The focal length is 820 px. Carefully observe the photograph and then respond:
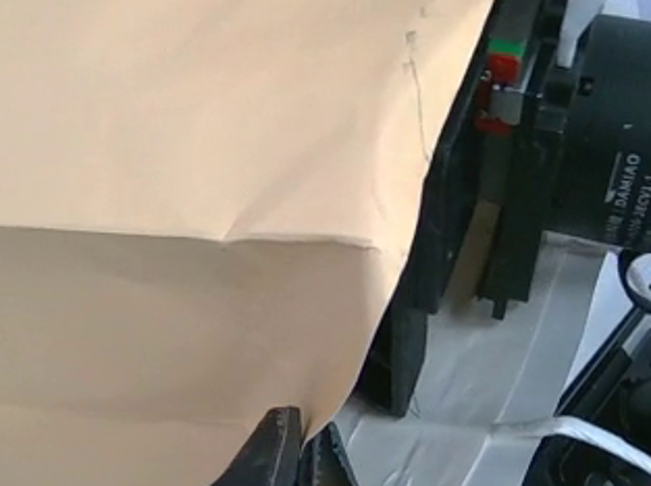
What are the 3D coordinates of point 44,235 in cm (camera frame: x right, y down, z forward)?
(-5.7, -0.1, 16.8)

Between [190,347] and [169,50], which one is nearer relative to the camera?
[190,347]

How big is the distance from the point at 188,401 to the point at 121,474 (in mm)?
40

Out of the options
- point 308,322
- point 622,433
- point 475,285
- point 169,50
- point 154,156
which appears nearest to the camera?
point 308,322

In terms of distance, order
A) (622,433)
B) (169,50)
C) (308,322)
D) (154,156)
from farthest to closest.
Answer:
(622,433) > (169,50) > (154,156) > (308,322)

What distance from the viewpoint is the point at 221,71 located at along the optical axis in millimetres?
172

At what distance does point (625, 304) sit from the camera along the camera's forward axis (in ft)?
2.074

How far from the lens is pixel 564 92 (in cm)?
18.7

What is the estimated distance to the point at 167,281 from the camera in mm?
153

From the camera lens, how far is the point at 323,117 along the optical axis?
0.152 m

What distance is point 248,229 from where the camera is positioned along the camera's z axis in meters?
0.140

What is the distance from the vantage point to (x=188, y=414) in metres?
0.169

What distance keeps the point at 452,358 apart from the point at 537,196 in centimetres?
6.0

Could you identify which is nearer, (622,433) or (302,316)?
(302,316)

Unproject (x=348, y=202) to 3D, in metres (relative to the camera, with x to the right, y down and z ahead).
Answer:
(0.004, -0.006, 0.134)

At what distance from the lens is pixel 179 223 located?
0.149 metres

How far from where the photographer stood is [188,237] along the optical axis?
5.74 inches

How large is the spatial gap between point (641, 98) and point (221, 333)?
0.116 meters

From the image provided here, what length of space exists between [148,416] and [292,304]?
57 millimetres

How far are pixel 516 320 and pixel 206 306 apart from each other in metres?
0.117

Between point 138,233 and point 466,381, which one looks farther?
point 466,381

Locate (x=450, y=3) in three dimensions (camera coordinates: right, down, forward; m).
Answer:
(0.024, -0.047, 0.166)

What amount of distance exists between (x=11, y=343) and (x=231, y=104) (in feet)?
0.266
